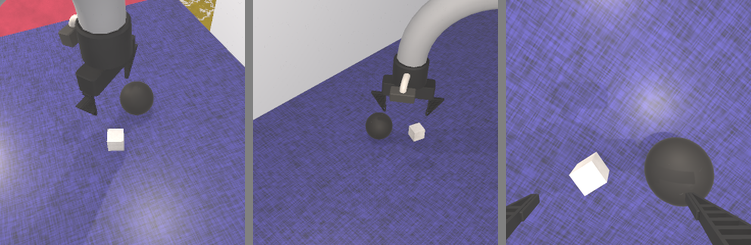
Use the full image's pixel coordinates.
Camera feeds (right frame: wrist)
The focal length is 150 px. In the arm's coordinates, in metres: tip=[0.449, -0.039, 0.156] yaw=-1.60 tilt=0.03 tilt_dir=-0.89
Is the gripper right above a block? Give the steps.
Block: pixel (590, 174)
Spot straight below the gripper: (617, 149)
Offset right in the image ≈ -0.028 m
Offset up in the image ≈ -0.016 m
Image right, in the arm's axes = (cos(yaw), sin(yaw)) = (cos(-1.60), sin(-1.60)) = (-0.029, -1.000)
Image up, in the arm's axes = (-sin(yaw), cos(yaw)) = (1.000, -0.029)
Move = offset right × image right + offset up × image up = -0.028 × (-0.029, -1.000) + (-0.016) × (1.000, -0.029) = (-0.015, 0.028) m
Goal = tip + move = (0.449, -0.039) + (-0.015, 0.028) = (0.434, -0.011) m
Distance to move = √((-0.015)² + 0.028²) = 0.032 m
Lined up (within 0.02 m)? 0.032 ≥ 0.02, so no
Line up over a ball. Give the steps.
Ball: pixel (678, 170)
Spot straight below the gripper: (617, 149)
Offset right in the image ≈ 0.053 m
Offset up in the image ≈ 0.003 m
Image right, in the arm's axes = (cos(yaw), sin(yaw)) = (cos(-1.60), sin(-1.60)) = (-0.029, -1.000)
Image up, in the arm's axes = (-sin(yaw), cos(yaw)) = (1.000, -0.029)
Move = offset right × image right + offset up × image up = 0.053 × (-0.029, -1.000) + 0.003 × (1.000, -0.029) = (0.001, -0.053) m
Goal = tip + move = (0.449, -0.039) + (0.001, -0.053) = (0.450, -0.092) m
Distance to move = √(0.001² + (-0.053)²) = 0.053 m
Lined up before the move (within 0.02 m)? 0.053 ≥ 0.02, so no
